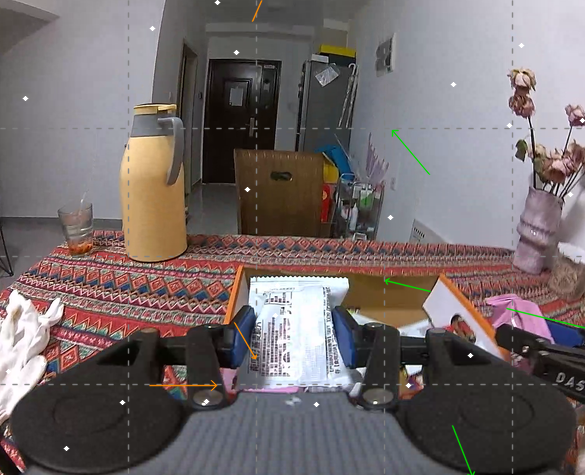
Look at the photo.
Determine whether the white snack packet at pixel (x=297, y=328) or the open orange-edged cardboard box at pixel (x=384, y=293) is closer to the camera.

the white snack packet

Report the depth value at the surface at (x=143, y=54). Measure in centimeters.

201.9 cm

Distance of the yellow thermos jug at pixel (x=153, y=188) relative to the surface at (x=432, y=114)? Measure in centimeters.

151.2 cm

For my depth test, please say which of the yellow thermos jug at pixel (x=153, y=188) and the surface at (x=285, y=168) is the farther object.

the surface at (x=285, y=168)

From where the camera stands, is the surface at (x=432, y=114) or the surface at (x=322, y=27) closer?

the surface at (x=432, y=114)

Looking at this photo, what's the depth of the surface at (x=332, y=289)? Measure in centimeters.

15.9 cm

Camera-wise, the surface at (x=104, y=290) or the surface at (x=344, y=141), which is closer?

the surface at (x=104, y=290)

